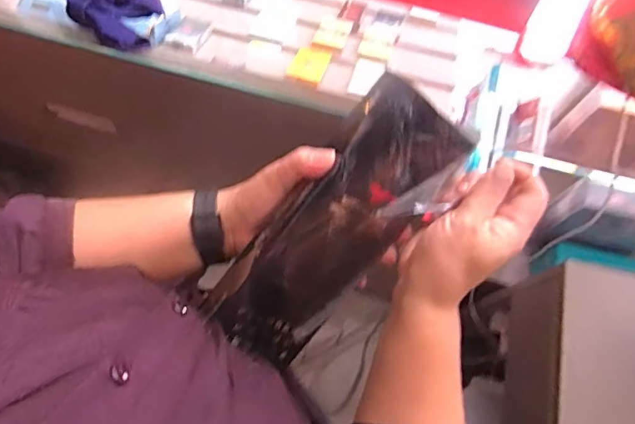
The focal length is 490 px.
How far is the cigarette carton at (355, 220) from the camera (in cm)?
39.3
